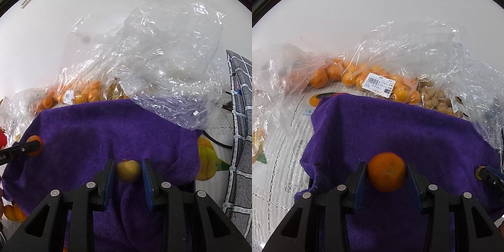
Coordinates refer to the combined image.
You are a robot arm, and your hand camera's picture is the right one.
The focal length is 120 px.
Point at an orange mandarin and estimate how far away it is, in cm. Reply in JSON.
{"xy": [387, 171], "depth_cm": 10.2}
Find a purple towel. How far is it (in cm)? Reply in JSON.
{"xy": [399, 132], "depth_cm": 18.2}
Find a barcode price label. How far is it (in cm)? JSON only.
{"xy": [379, 84], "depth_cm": 21.2}
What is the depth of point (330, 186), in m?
0.10
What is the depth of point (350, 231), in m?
0.09
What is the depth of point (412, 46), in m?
0.20
